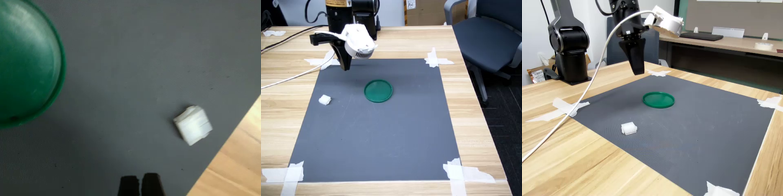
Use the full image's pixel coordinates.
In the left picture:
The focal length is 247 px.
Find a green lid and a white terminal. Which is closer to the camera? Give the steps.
Green lid: at (25, 65), depth ~ 16.7 cm
White terminal: at (193, 124), depth ~ 20.7 cm
Depths: 16.7 < 20.7
Closer to the camera: green lid
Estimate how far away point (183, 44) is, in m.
0.199
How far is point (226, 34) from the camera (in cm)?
20.8
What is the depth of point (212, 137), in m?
0.233
